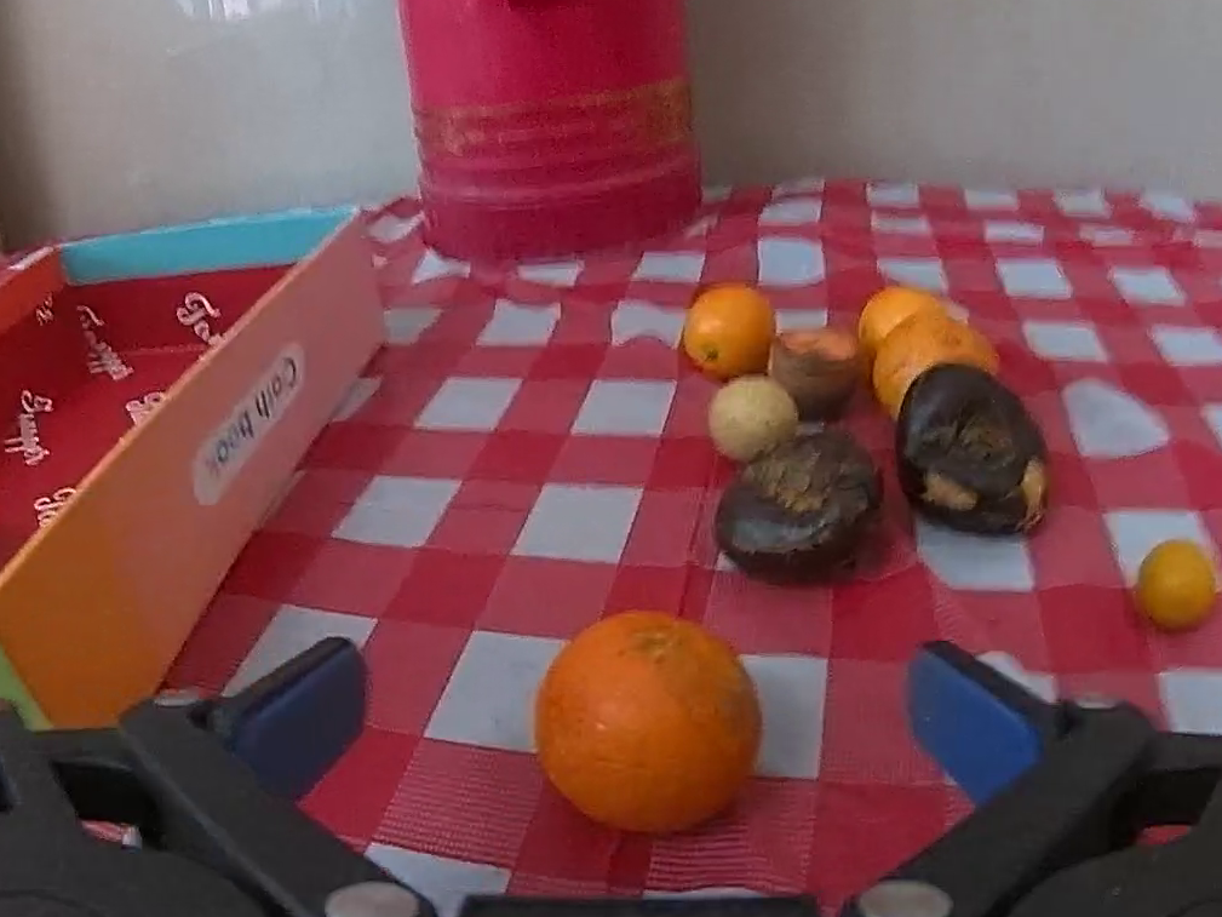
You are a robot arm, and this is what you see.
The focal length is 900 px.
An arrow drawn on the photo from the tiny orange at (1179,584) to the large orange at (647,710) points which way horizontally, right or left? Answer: Left
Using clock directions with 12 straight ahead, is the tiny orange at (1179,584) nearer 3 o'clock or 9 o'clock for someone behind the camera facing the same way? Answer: 3 o'clock
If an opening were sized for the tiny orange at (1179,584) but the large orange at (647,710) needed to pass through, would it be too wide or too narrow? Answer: Too narrow
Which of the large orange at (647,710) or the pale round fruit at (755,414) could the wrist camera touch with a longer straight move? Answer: The pale round fruit
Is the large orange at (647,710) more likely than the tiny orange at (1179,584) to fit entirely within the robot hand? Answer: No
